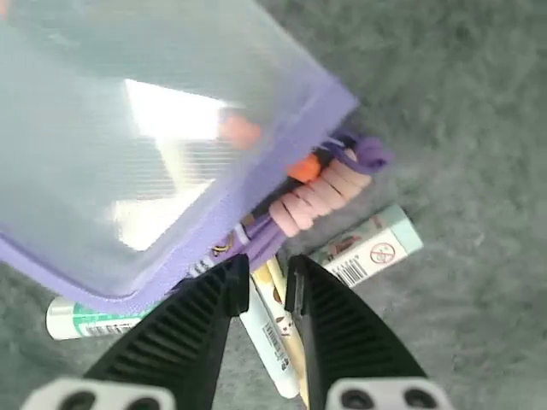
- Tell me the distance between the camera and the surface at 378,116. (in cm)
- 15 cm
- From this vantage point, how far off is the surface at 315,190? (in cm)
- 15 cm
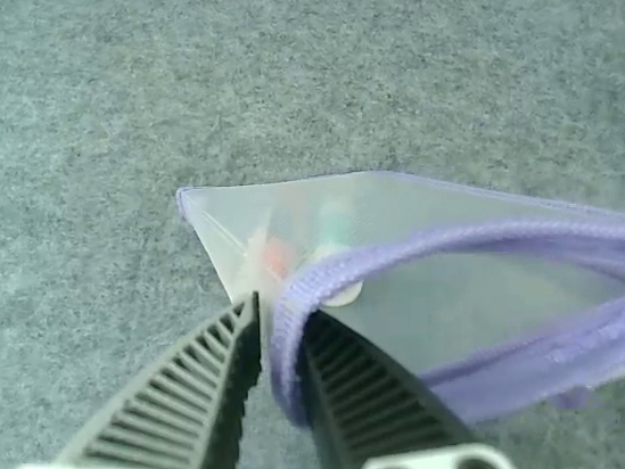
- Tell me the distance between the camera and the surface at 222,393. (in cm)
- 10 cm
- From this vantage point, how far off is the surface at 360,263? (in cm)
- 12 cm
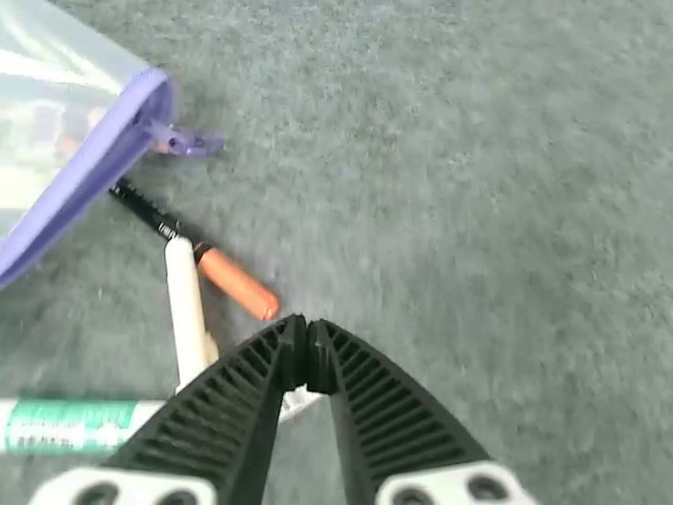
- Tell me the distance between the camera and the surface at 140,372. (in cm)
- 21 cm
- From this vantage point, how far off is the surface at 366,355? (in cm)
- 11 cm
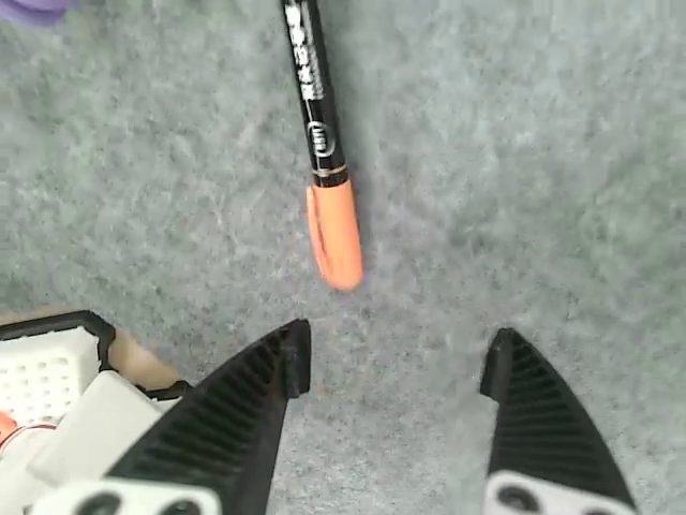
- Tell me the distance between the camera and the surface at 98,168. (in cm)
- 18 cm
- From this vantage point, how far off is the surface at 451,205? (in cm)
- 17 cm
